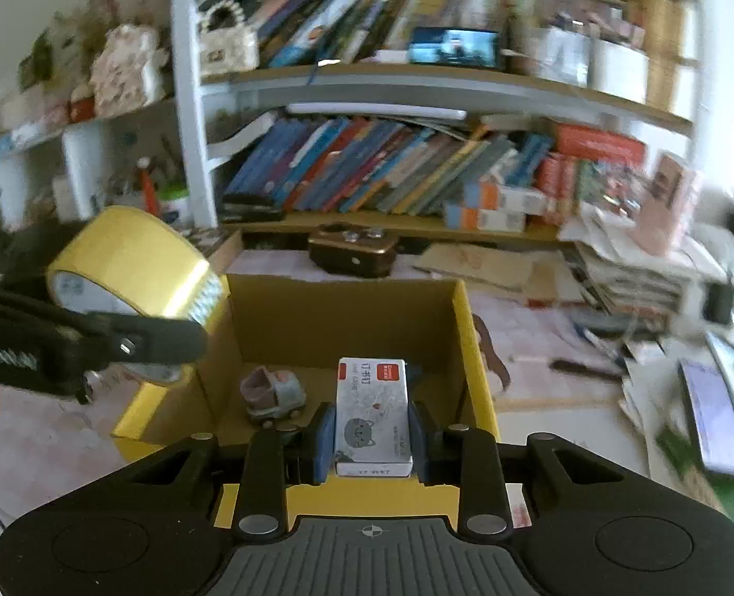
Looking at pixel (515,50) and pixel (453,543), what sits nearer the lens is pixel (453,543).
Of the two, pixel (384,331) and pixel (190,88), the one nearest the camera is pixel (384,331).
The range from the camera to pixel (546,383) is 16 in.
